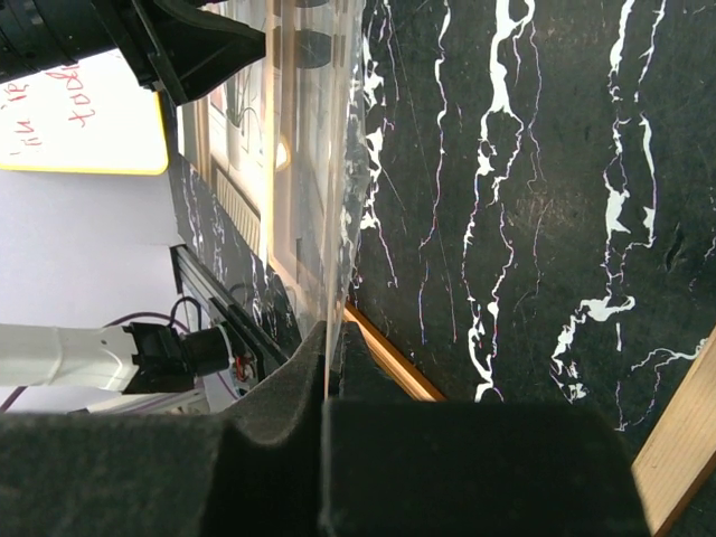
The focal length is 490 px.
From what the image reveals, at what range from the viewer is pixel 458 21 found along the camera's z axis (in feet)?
0.715

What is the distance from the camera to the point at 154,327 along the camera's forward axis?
0.612 metres

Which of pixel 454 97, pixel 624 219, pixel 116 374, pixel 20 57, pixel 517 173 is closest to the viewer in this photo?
pixel 624 219

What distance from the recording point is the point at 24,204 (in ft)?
2.471

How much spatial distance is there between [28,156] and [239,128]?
435mm

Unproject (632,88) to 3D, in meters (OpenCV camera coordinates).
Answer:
(0.092, -0.060, 0.161)

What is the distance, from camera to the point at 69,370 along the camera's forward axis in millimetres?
523

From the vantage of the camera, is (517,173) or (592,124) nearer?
(592,124)

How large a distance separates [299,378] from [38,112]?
762mm

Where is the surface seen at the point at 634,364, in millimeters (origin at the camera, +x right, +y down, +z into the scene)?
(105, 36, 181)

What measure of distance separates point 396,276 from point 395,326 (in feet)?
0.116

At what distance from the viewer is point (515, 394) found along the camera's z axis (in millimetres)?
238

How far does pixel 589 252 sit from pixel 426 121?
0.353 ft

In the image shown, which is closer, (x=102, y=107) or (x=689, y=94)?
(x=689, y=94)

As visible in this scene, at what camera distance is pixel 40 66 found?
30.5 centimetres

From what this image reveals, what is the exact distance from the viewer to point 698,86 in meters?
0.144

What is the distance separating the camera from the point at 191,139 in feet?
2.018
